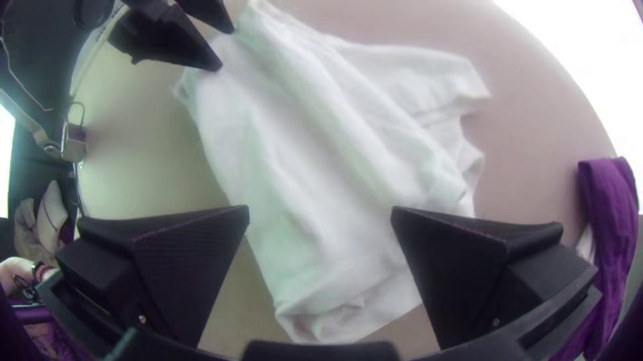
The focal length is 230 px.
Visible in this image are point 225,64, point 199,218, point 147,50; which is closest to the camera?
point 199,218

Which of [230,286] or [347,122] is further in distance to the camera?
[230,286]

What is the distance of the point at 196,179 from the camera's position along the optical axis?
0.224m

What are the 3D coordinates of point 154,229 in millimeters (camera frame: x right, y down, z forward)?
(-44, 20, 46)

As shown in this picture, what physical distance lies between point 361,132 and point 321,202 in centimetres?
4.4

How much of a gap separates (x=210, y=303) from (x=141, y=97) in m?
0.344

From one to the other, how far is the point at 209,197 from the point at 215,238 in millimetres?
163

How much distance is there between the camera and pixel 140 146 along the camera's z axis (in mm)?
252

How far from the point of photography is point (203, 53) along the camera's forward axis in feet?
0.504

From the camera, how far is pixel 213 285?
0.071 metres

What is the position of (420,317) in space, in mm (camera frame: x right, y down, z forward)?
(93, 157, 163)

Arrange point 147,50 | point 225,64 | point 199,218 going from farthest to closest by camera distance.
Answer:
point 225,64
point 147,50
point 199,218

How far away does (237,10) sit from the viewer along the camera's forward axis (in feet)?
0.855

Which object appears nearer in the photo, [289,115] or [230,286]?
[289,115]

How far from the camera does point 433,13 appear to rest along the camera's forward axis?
213 mm

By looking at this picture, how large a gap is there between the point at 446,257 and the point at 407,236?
0.086 ft

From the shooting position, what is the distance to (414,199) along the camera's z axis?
111 millimetres

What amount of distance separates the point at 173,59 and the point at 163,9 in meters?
0.043

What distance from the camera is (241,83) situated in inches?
6.11

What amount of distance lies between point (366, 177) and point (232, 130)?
88mm

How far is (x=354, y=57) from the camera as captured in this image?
18.6cm

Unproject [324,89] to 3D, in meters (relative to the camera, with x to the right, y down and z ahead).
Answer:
(0.001, -0.039, 0.135)
